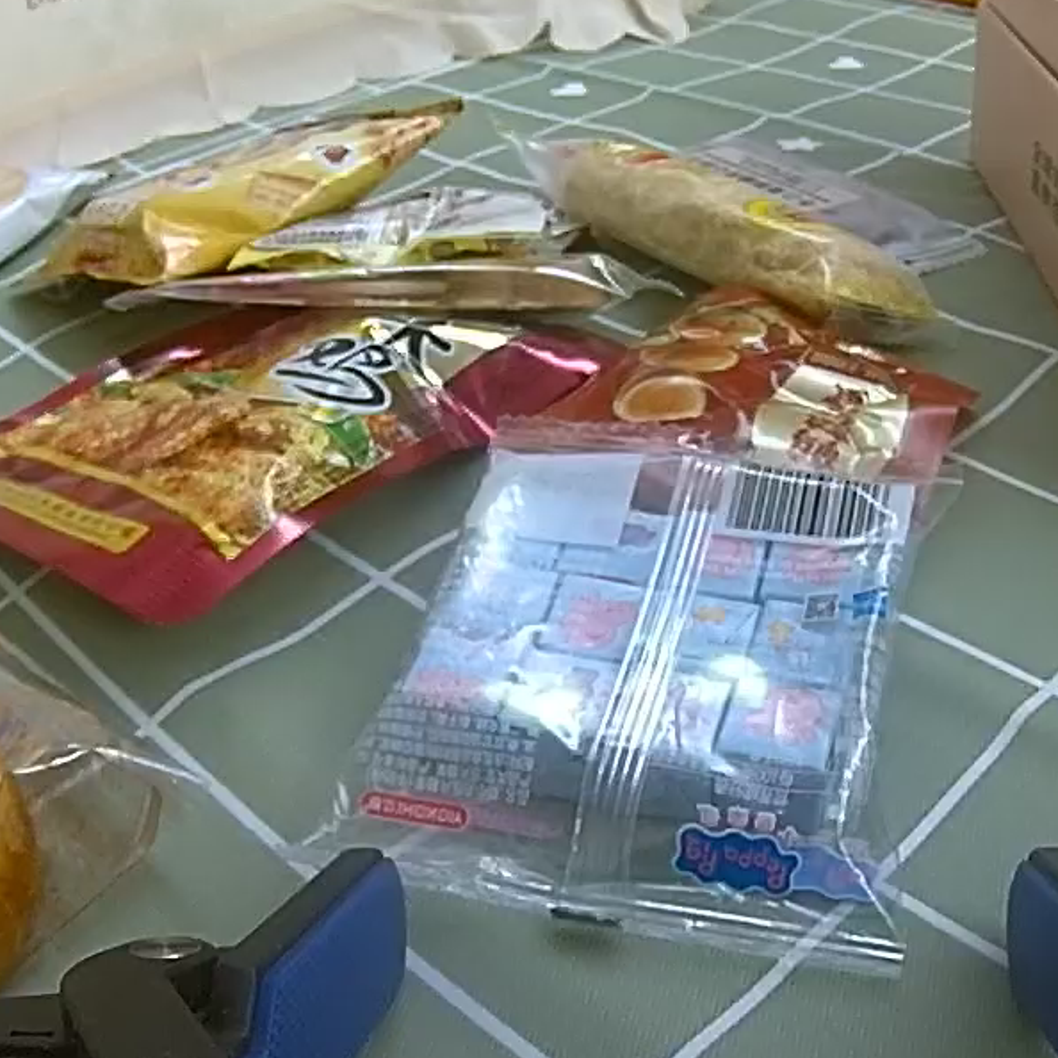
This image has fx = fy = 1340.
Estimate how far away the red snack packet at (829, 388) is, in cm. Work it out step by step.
Real span ≈ 6.5 cm
Opposite edges: (627, 351), (966, 413)
Span in pixels = √((966 - 627)² + (413 - 351)²) = 345 px
Distance = focal length · real span / span in pixels = 1340 · 6.5 / 345 = 25.2 cm
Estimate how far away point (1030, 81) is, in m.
0.308
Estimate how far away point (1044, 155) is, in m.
0.300
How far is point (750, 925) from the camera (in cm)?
16.3
